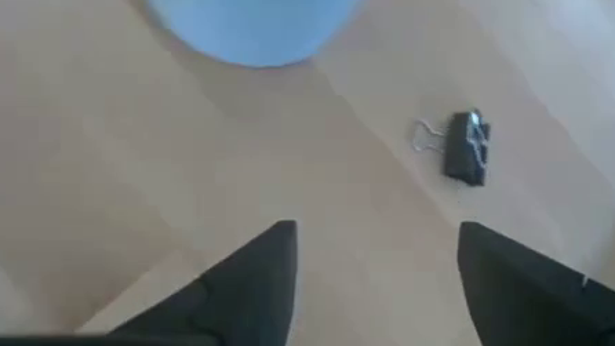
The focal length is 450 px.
Estimate the distance between the camera and the small black binder clip located at (464, 149). Report lengths in cm. Round it. Just the number. -> 21
Give the depth of point (295, 76) relative to the camera. Report lengths in cm. Round it. Just the number. -> 20
Assess if point (487, 291) is at a larger distance from the camera than point (331, 301). Answer yes or no. -> No.
